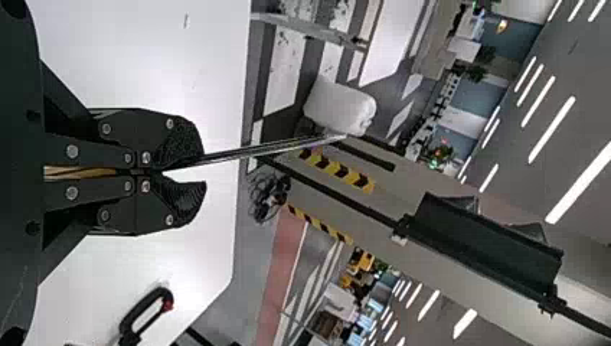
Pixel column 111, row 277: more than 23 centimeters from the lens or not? yes
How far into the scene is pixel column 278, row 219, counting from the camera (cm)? around 345.1 centimeters
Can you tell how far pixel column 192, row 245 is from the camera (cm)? around 69.5 centimeters
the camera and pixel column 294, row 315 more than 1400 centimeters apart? no
